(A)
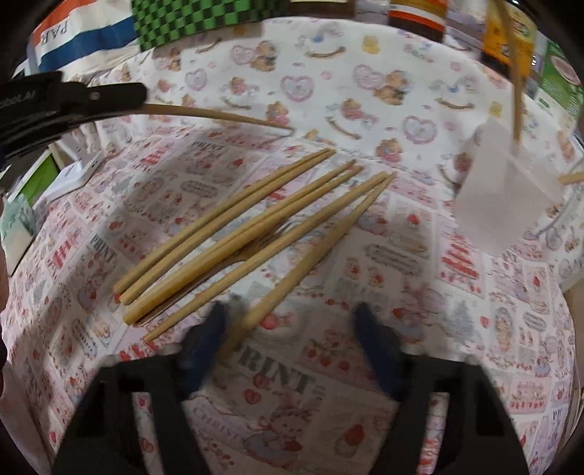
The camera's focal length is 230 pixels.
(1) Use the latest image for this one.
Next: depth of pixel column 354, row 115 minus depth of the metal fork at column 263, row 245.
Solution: 0.043 metres
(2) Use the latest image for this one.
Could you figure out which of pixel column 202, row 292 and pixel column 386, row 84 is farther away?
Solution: Pixel column 386, row 84
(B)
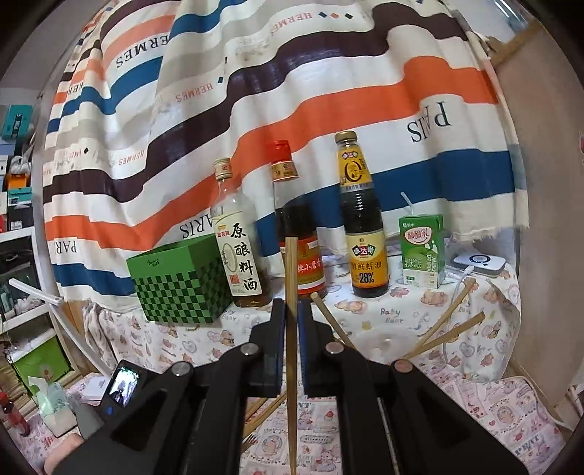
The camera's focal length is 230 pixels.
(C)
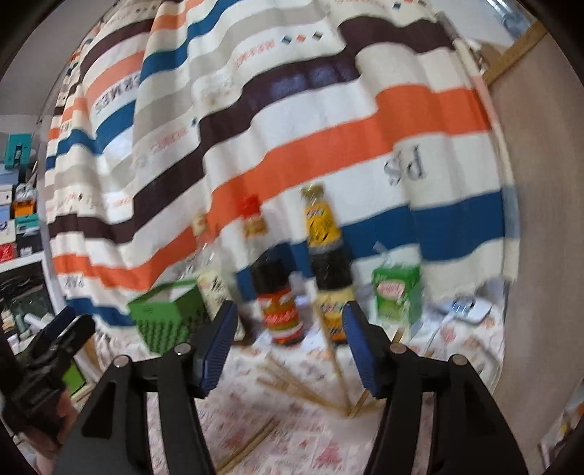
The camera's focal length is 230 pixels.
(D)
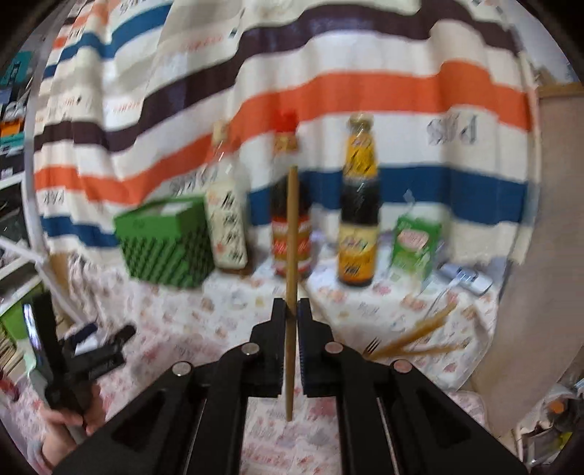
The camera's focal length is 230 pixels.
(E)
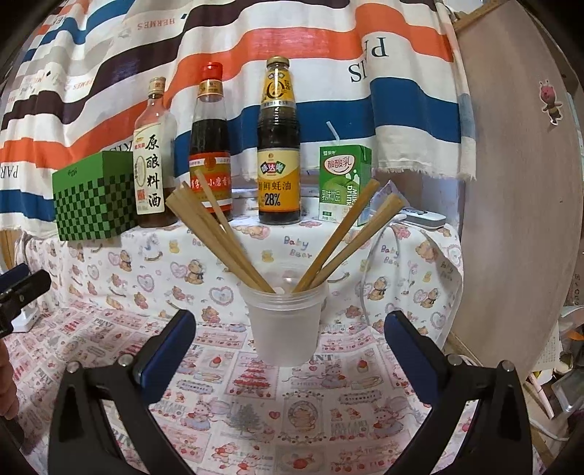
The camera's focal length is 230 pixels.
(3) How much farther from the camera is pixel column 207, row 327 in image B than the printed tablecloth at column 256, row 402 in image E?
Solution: 0.182 metres
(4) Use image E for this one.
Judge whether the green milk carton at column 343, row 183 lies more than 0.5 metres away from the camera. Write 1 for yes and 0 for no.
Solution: 0
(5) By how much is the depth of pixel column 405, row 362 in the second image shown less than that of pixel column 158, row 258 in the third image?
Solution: 0.366 metres
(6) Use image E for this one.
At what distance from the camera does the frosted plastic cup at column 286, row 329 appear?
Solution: 0.217 metres
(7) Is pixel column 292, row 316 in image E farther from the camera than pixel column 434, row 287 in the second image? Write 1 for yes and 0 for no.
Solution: 0
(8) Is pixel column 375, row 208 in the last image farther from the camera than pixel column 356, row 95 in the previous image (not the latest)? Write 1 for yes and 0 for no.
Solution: 1
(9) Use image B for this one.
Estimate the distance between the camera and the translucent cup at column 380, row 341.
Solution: 0.304 metres
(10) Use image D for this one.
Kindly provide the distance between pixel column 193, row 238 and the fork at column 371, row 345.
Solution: 0.336 metres
